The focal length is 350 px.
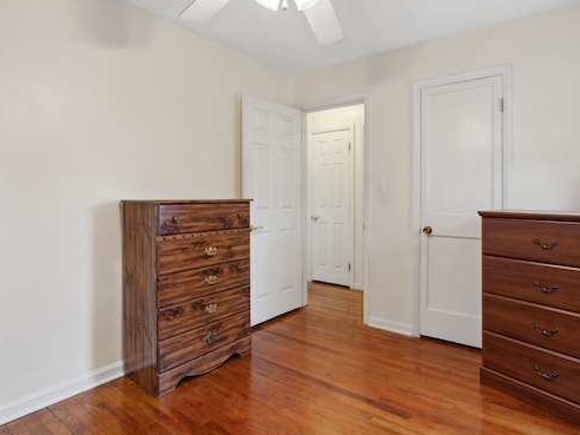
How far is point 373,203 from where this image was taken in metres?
2.98

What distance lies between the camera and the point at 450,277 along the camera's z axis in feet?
8.48

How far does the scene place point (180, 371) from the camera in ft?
7.15

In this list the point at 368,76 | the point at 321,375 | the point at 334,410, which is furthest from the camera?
the point at 368,76

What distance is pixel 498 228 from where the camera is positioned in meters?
1.92

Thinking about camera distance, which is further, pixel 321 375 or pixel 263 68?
pixel 263 68

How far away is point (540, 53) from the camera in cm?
212

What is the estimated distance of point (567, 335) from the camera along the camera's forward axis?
1.65 m

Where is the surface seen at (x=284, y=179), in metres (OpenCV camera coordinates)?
(-0.04, -0.36, 3.33)

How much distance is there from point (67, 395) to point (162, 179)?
1.37 m

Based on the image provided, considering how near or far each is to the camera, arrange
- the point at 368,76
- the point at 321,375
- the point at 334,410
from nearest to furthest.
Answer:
the point at 334,410 < the point at 321,375 < the point at 368,76

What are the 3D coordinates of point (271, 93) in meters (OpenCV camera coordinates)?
(-0.16, -1.18, 3.33)

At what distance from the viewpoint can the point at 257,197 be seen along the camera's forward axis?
3.09m

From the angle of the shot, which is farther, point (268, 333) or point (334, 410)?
point (268, 333)

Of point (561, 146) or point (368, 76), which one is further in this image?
point (368, 76)

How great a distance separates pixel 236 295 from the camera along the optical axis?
8.19 ft

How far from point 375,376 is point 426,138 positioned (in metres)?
1.76

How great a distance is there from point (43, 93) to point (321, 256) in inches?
132

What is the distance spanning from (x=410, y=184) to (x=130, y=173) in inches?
80.0

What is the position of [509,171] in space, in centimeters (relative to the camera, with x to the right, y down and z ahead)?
(151, -32, 226)

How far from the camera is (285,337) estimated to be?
2854mm

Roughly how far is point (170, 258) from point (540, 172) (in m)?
2.39

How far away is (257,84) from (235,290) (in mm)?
1850
